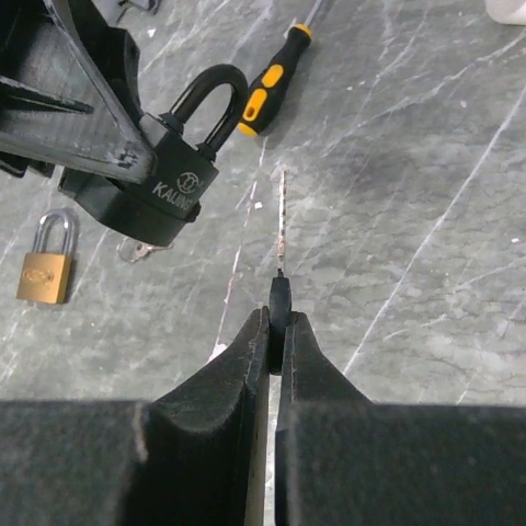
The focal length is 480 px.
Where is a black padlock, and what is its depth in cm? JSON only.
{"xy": [146, 210], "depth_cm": 20.7}
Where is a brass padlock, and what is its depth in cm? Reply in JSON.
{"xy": [46, 265], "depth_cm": 48.9}
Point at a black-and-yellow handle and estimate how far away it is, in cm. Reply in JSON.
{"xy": [269, 87], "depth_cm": 39.2}
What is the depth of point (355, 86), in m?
0.386
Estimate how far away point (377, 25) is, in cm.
38.8
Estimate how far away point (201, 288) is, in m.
0.414
